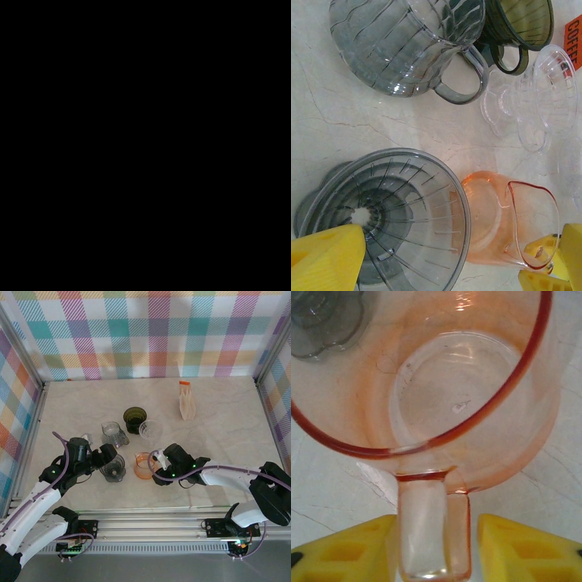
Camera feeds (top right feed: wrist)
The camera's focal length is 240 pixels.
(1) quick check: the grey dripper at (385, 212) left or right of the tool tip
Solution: The side of the gripper that the grey dripper at (385, 212) is on is the left.
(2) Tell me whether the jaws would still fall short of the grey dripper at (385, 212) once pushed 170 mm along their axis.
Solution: no
